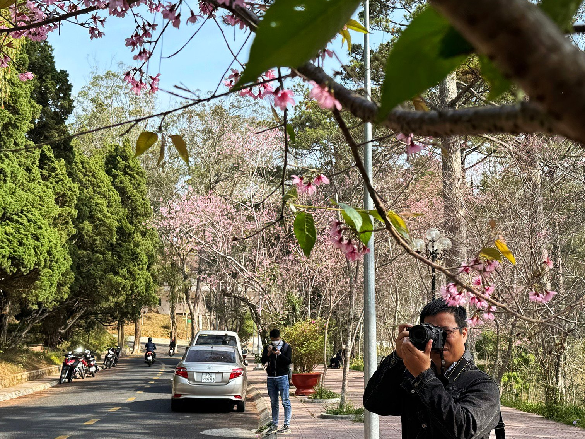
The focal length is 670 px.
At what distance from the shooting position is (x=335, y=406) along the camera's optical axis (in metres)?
14.5

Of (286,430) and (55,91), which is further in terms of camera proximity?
(55,91)

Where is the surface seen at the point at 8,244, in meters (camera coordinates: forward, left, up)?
(16.04, 6.79, -0.60)

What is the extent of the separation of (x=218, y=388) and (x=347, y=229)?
12.8 metres

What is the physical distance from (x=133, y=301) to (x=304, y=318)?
11.2 meters

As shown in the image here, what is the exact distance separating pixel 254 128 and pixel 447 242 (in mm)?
19794

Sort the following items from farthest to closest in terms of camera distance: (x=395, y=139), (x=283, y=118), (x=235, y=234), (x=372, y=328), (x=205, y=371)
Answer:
1. (x=235, y=234)
2. (x=205, y=371)
3. (x=372, y=328)
4. (x=395, y=139)
5. (x=283, y=118)

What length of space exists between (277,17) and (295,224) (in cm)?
108

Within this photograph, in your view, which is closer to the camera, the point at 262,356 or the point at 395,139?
the point at 395,139

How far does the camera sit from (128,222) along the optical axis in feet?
97.7

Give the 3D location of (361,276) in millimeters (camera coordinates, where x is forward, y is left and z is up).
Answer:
(18258, -1876, -1543)

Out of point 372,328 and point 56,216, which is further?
point 56,216

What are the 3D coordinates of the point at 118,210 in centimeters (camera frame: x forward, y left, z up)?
(2907, 755, 38)

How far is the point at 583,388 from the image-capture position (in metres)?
15.5

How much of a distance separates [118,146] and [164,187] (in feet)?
22.1

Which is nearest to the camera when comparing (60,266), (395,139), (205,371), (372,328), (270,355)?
(395,139)

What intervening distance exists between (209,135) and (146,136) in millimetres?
34796

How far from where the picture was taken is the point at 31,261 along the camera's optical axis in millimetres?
17057

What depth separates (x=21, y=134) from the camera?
56.3 feet

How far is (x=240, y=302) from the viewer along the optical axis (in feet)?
128

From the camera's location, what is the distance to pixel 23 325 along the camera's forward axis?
2513 centimetres

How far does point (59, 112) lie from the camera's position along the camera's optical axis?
22.9 metres

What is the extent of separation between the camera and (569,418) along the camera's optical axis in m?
12.3
